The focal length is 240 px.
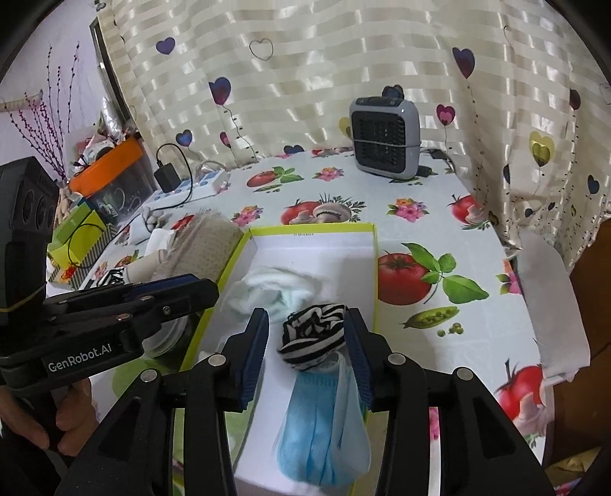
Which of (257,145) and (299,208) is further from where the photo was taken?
(257,145)

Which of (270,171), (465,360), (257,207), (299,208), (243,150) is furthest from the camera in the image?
(243,150)

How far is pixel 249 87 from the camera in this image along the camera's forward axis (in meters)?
0.38

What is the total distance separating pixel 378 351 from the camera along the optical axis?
0.274 ft

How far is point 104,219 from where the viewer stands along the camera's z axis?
52.2 centimetres

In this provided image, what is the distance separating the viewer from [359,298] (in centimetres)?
21.6

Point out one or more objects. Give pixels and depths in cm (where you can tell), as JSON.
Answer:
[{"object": "white cloth", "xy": [274, 290], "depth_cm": 20.8}, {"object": "blue face mask", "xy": [325, 420], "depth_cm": 11.8}, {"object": "striped sock ball", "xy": [311, 335], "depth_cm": 15.8}, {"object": "green-rimmed box", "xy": [372, 268]}]

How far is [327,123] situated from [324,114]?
2.1 centimetres

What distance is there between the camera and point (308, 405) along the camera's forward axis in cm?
12.9

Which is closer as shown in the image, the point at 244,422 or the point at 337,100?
the point at 244,422

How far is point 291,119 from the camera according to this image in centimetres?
44.5

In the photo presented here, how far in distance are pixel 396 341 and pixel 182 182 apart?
57.7 cm

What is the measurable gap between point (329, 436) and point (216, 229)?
231mm

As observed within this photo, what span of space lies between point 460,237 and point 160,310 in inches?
11.74

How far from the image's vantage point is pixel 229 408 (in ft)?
0.21

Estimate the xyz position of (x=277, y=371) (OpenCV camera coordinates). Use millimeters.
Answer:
(-23, 99, 183)

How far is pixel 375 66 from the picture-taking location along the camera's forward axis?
324 millimetres

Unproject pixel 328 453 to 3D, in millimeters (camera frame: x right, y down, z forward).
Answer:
(14, 112, 97)
